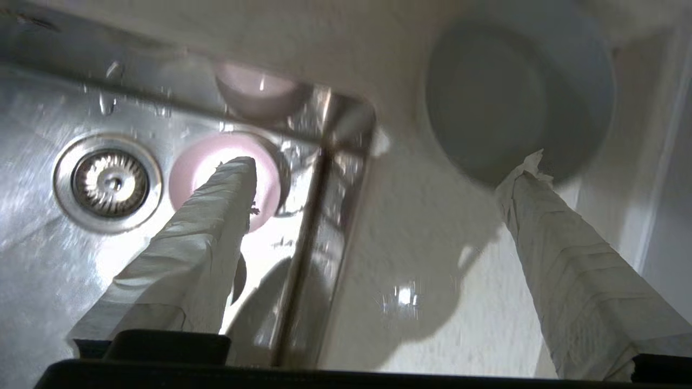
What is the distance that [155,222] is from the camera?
441 mm

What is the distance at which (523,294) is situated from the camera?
0.279 m

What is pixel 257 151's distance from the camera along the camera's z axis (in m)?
0.439

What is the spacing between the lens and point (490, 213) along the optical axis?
276mm

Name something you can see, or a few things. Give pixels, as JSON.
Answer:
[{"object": "counter", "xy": [421, 260]}, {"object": "blue bowl", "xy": [519, 97]}]
